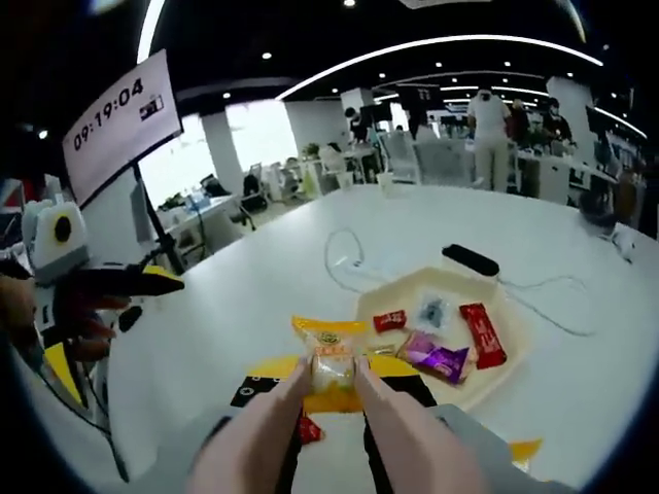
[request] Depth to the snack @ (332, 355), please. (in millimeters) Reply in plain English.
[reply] In camera coordinates, the snack @ (332, 355) has a depth of 112 mm.
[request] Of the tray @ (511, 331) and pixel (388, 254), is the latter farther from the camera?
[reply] Yes
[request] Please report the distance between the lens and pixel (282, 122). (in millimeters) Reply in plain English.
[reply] The camera is separated from pixel (282, 122) by 4794 mm.
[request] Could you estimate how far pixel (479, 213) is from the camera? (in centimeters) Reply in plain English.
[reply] Pixel (479, 213) has a depth from the camera of 49.9 cm.
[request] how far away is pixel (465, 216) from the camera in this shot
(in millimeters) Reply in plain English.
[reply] The distance between the lens and pixel (465, 216) is 498 mm.
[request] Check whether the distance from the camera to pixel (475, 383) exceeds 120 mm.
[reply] Yes
